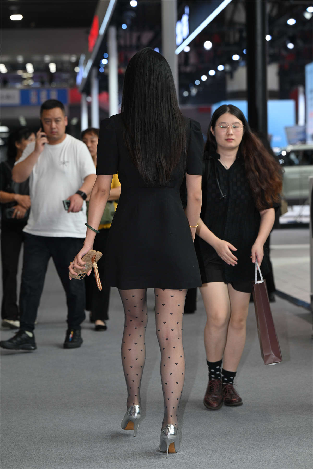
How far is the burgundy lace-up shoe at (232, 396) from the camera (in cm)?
660.0
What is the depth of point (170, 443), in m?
5.247
